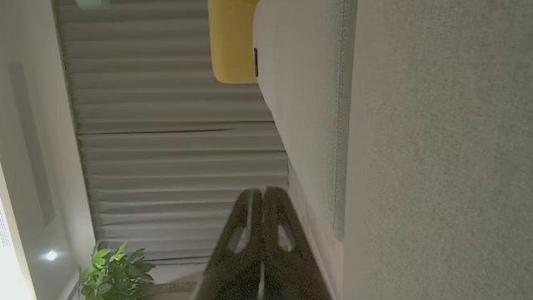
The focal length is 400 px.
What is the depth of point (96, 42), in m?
3.679
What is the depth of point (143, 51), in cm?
372.4
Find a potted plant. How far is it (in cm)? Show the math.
Location: (114, 278)
Edge pixels: (81, 296), (151, 289)
Size in the image = sqrt((151 - 81)**2 + (296 - 289)**2) = 70 px
Physical size ~ 60.7 cm
Depth = focal length * physical size / size in the image = 400 * 60.7 / 70 = 346.9 cm
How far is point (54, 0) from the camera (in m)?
3.533
